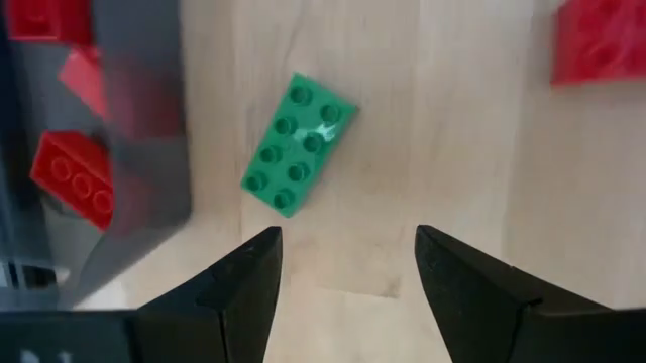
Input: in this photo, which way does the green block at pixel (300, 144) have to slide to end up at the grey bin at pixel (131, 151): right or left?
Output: left
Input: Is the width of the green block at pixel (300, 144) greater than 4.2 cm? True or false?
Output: false
